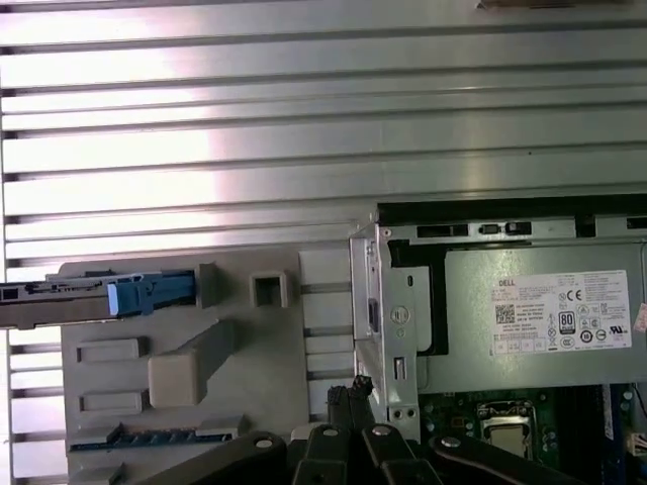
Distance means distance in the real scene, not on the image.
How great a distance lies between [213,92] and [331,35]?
0.123m

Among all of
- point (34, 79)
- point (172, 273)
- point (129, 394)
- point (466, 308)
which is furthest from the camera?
point (34, 79)

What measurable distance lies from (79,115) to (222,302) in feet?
0.724

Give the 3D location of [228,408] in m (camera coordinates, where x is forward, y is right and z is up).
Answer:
(0.359, -0.085, -0.146)

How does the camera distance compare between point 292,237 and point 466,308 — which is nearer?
point 466,308

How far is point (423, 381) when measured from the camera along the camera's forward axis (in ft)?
0.695

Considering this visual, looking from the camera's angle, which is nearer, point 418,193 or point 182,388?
point 182,388

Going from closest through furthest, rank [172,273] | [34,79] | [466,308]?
[466,308]
[172,273]
[34,79]

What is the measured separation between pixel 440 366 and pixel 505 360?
3.6 centimetres

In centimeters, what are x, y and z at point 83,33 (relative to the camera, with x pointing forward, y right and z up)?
(37.1, -22.5, 20.0)

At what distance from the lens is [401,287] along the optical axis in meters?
0.200

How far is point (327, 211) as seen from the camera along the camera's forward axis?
0.373 metres

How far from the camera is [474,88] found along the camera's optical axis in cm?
37.9

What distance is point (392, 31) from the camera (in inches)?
14.85

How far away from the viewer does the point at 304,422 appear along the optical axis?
0.361 m

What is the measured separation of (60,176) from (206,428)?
0.266 meters

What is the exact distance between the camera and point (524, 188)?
1.238 ft

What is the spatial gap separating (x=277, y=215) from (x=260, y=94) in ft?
0.378

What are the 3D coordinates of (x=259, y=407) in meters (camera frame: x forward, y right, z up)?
(0.360, -0.058, -0.145)

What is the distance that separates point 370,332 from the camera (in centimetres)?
35.0

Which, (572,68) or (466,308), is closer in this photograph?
(466,308)

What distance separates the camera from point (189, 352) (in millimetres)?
228

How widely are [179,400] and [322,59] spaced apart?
315mm
